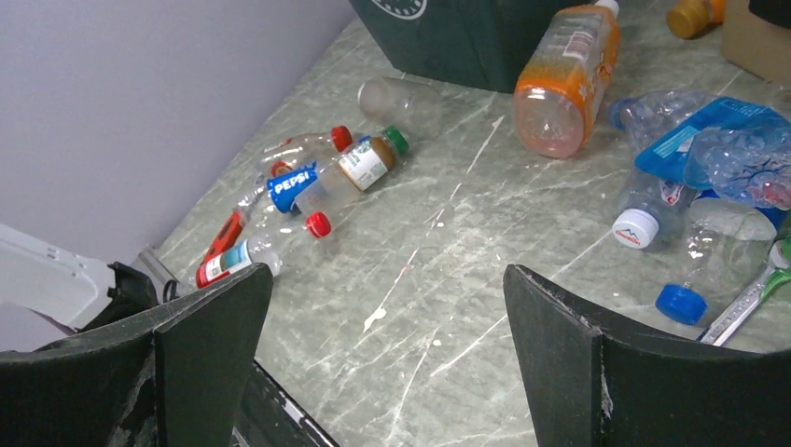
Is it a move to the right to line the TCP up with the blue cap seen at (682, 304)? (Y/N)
Y.
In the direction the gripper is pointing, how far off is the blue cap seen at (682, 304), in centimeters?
The axial distance from the jaws to the blue cap seen at (682, 304) is 6.4cm.
